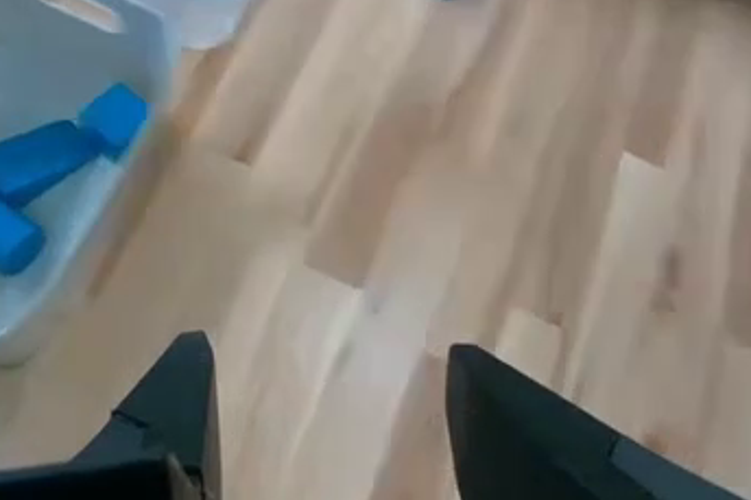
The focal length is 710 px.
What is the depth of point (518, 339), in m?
0.421
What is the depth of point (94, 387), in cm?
36.9
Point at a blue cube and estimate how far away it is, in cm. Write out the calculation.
Location: (114, 116)
Edges: (94, 141), (139, 96)
Size in pixels = sqrt((139 - 94)**2 + (141 - 96)**2) = 64 px
Actual size ~ 3.5 cm
Distance from the camera = focal length * actual size / size in pixels = 710 * 3.5 / 64 = 38.8 cm
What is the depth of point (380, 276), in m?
0.420
